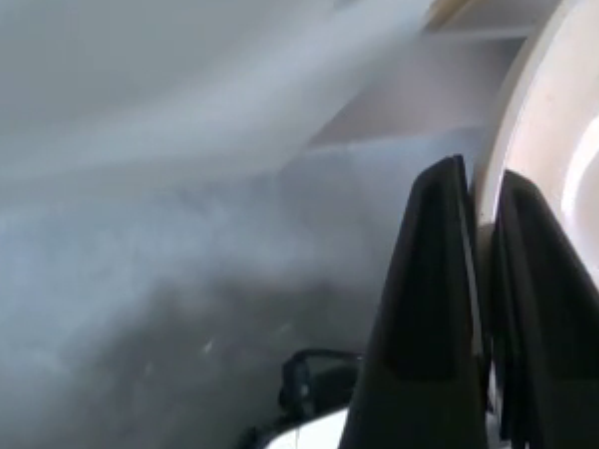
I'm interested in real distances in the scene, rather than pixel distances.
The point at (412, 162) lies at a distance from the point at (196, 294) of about 12.6 inches.
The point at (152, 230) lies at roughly 29.6 inches from the camera.
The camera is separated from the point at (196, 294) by 29.9 inches.
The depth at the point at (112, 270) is 29.0 inches.
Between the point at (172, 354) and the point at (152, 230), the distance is 5.3 inches.
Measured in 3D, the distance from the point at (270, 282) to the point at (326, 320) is 3.2 inches.
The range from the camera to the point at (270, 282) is 30.9 inches.
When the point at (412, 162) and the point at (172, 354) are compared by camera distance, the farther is the point at (412, 162).
